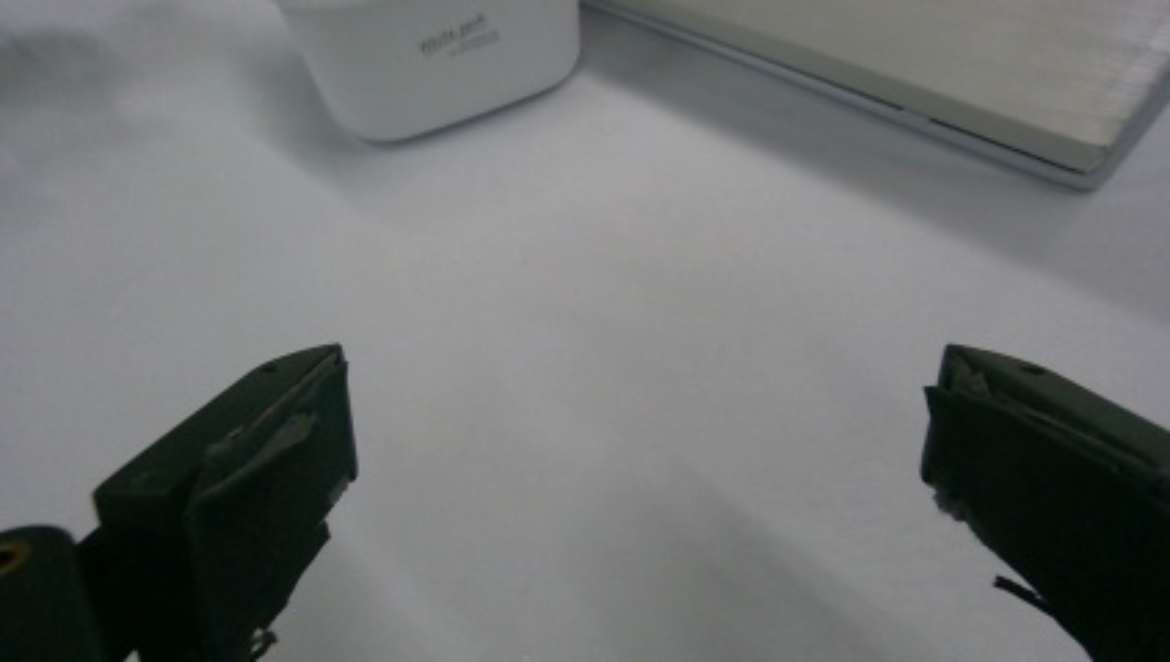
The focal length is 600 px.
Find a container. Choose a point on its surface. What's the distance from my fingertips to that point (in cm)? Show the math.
Where the fingertips would meet: pixel (631, 365), depth ≈ 11.2 cm
Container: pixel (420, 62), depth ≈ 20.8 cm
Forward = object depth − fingertip depth = 20.8 − 11.2 = 9.6 cm
Right of the fingertips ≈ -6.6 cm
Down from the fingertips ≈ -10.0 cm
Distance = √(forward² + right² + down²) = √(9.6² + (-6.6)² + (-10.0)²) = 15.4 cm
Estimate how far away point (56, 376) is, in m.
0.176
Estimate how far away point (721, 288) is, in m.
0.180
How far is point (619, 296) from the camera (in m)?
0.181
